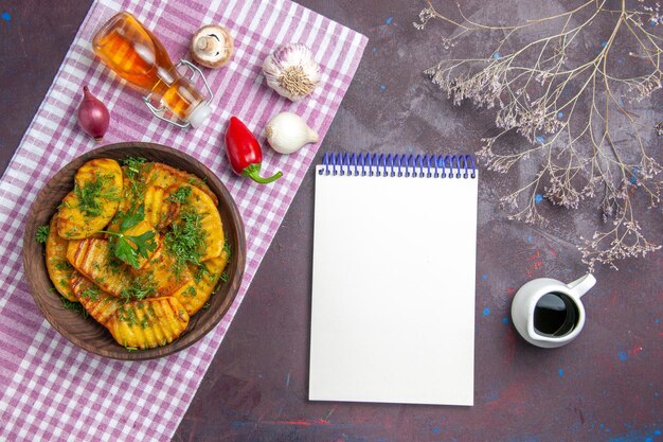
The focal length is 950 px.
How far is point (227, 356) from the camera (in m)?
0.861
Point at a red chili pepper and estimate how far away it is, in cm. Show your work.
Location: (245, 152)
Endpoints: (230, 119), (263, 183)
Span in the image = √((263 − 230)² + (183 − 119)²) = 72 px
Actual span ≈ 6.3 cm
Distance from the camera = focal length × actual span ÷ span in the image = 950 × 6.3 ÷ 72 = 83.1 cm
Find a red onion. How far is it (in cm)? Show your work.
Location: (92, 116)
Endpoints: (85, 86), (100, 140)
Span in the image = √((100 − 85)² + (140 − 86)²) = 56 px
Actual span ≈ 4.8 cm
Distance from the camera = focal length × actual span ÷ span in the image = 950 × 4.8 ÷ 56 = 81.4 cm
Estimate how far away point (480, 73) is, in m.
0.843
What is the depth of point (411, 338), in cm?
86.1
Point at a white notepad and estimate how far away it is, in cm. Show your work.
Location: (394, 280)
Endpoints: (392, 401), (396, 157)
Span in the image = √((396 − 392)² + (401 − 157)²) = 244 px
Actual span ≈ 22.1 cm
Distance from the camera = focal length × actual span ÷ span in the image = 950 × 22.1 ÷ 244 = 86.0 cm
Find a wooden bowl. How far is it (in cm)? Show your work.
Location: (93, 329)
Endpoints: (28, 278), (242, 231)
Span in the image = √((242 − 28)² + (278 − 231)²) = 219 px
Actual span ≈ 18.0 cm
Distance from the camera = focal length × actual span ÷ span in the image = 950 × 18.0 ÷ 219 = 78.1 cm
